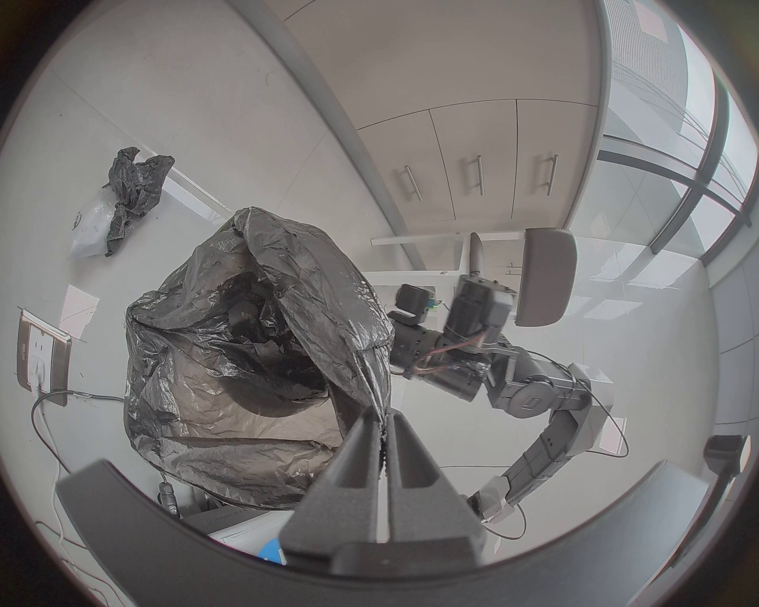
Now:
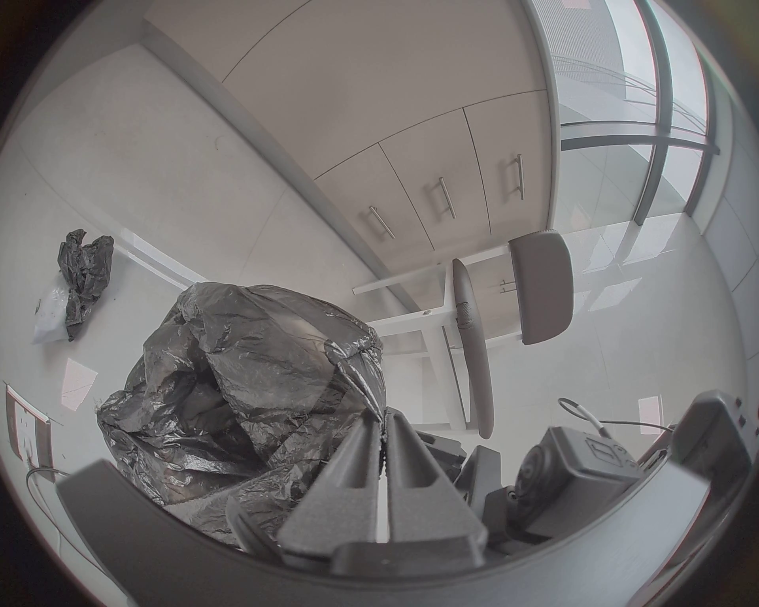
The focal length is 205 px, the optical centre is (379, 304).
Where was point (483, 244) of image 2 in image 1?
[502, 225]
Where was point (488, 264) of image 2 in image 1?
[502, 245]
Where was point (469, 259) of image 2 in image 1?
[485, 235]
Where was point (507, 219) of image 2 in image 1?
[530, 209]
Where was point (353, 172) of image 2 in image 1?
[398, 131]
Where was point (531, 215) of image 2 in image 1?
[553, 212]
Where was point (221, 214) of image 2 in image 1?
[265, 149]
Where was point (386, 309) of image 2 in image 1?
[396, 264]
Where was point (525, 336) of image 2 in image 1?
[517, 318]
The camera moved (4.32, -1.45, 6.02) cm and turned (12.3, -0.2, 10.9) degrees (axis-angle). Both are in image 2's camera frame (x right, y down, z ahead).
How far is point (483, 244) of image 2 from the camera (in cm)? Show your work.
In image 1: (502, 225)
Lens distortion: too large to triangulate
Depth by eye ≈ 72.4 cm
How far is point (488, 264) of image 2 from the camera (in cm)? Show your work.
In image 1: (502, 245)
Lens distortion: too large to triangulate
Depth by eye ≈ 82.0 cm
